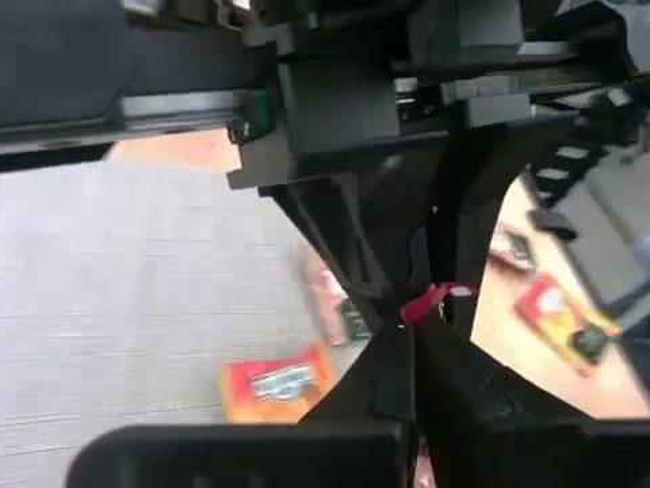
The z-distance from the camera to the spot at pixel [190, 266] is 288 millimeters.
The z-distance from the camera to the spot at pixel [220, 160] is 364 millimeters.
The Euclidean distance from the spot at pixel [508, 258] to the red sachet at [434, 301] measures 295 millimeters.
